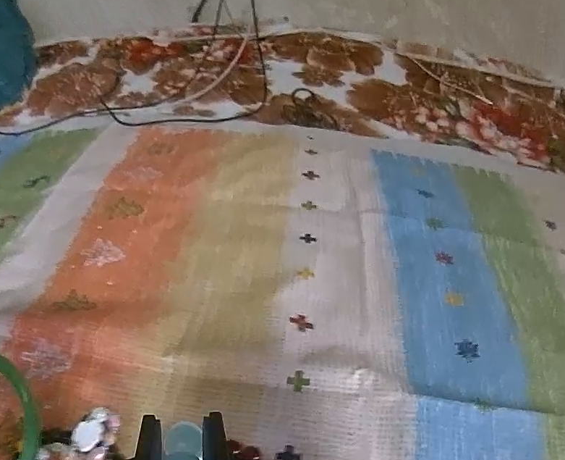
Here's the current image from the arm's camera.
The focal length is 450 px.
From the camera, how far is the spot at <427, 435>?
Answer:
26.6 centimetres or so.
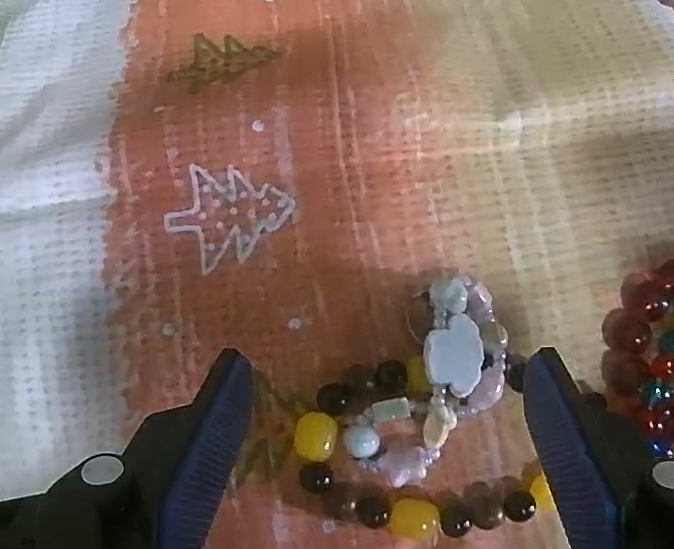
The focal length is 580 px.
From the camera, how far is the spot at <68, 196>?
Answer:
18.3 centimetres or so.
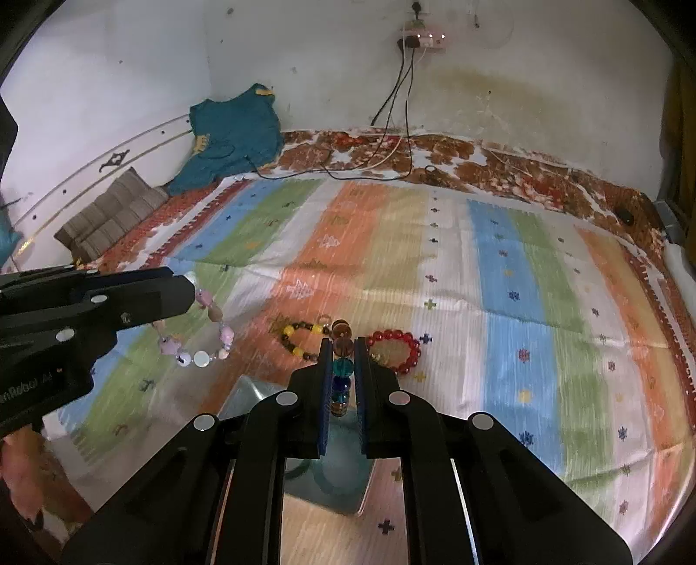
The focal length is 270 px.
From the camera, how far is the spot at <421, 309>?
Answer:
35.8 centimetres or so.
